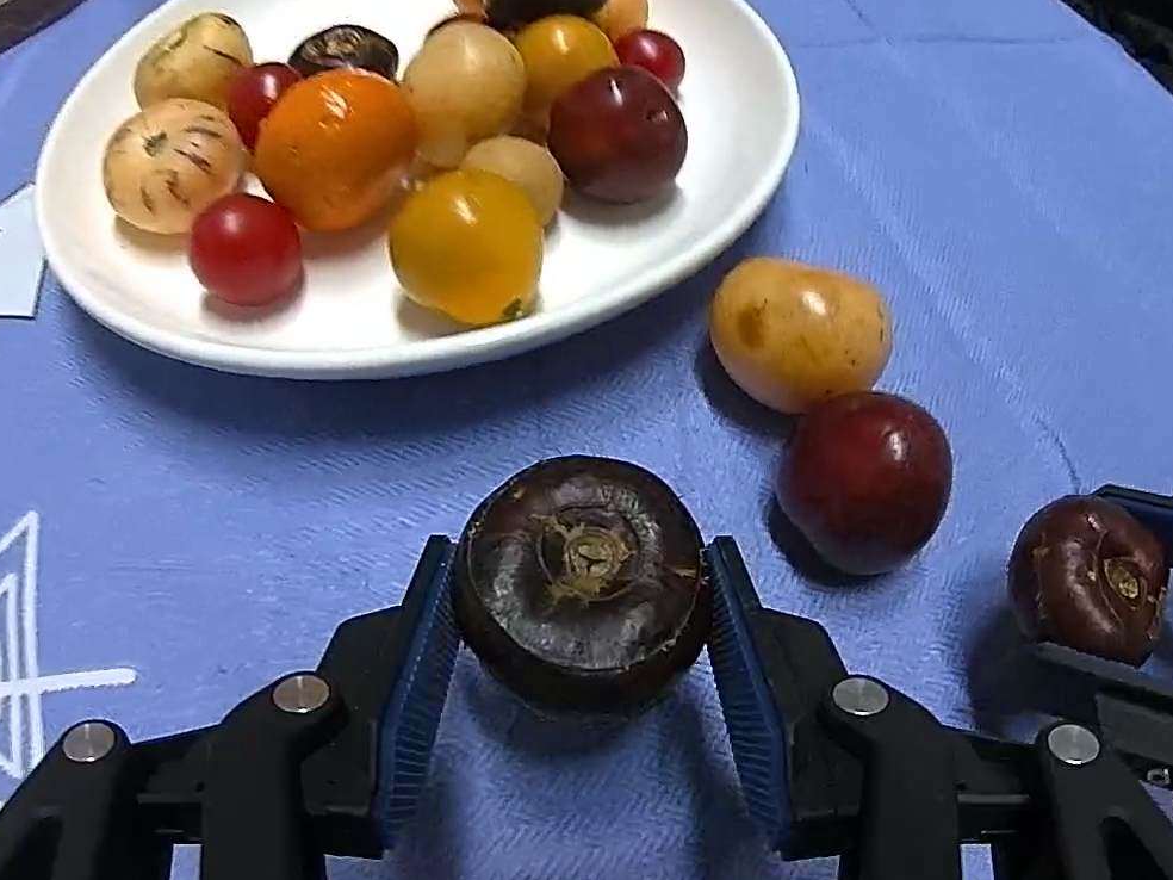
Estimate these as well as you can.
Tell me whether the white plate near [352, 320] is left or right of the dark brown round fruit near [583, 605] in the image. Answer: Left
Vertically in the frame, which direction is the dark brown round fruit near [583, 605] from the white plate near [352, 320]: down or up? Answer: Down
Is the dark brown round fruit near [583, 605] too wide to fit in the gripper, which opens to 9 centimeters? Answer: No
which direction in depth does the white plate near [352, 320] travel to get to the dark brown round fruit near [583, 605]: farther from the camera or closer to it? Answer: Closer
